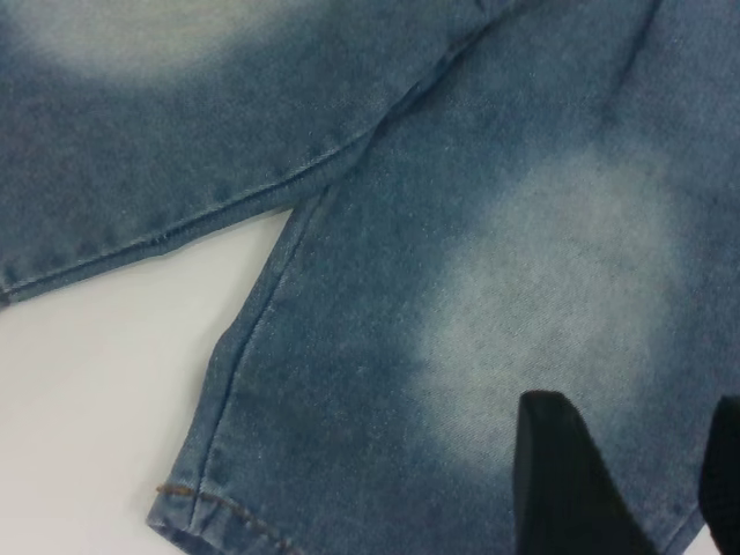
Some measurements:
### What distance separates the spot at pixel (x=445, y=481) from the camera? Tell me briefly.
300 millimeters, roughly.

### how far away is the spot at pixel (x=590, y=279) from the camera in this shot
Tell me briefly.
The camera is 317 millimeters from the spot at pixel (x=590, y=279).

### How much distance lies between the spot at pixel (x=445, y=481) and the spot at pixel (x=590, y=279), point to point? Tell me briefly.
Looks like 110 millimeters.

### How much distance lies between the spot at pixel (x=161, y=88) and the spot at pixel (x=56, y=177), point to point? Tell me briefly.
It's about 58 millimeters.

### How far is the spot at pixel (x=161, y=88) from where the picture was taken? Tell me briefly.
309 millimeters or so.

